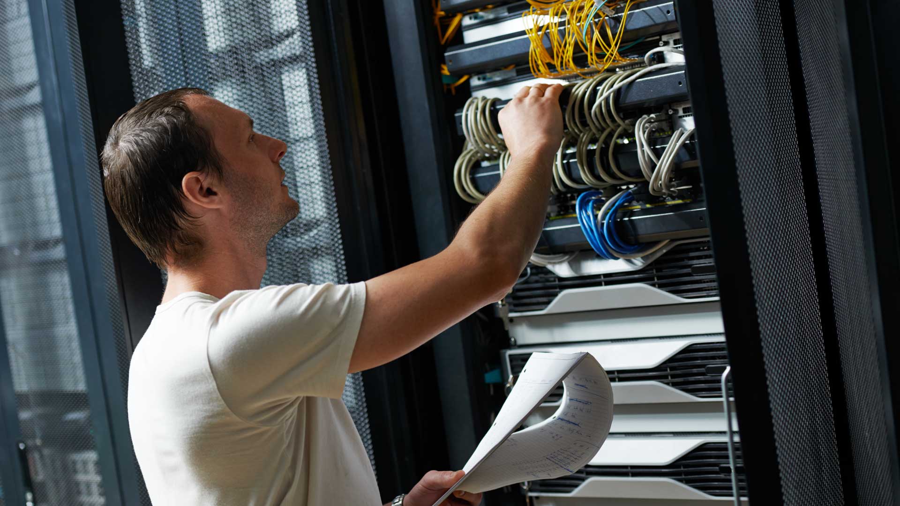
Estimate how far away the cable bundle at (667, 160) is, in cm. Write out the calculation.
Endpoints: (660, 113), (660, 196)
Physical size: about 14.1 cm
Size in pixels = 196 - 113 = 83 px
Focal length: about 800 px
Distance from the camera = focal length * physical size / size in pixels = 800 * 14.1 / 83 = 135.9 cm
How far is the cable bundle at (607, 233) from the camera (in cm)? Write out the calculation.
Endpoints: (586, 239), (669, 240)
Physical size: about 15.2 cm
Size in pixels = sqrt((669 - 586)^2 + (240 - 239)^2) = 83 px
Distance from the camera = focal length * physical size / size in pixels = 800 * 15.2 / 83 = 146.5 cm
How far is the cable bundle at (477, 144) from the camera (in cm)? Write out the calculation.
Endpoints: (490, 98), (475, 204)
Physical size: about 20.7 cm
Size in pixels = sqrt((490 - 475)^2 + (204 - 98)^2) = 107 px
Distance from the camera = focal length * physical size / size in pixels = 800 * 20.7 / 107 = 154.8 cm
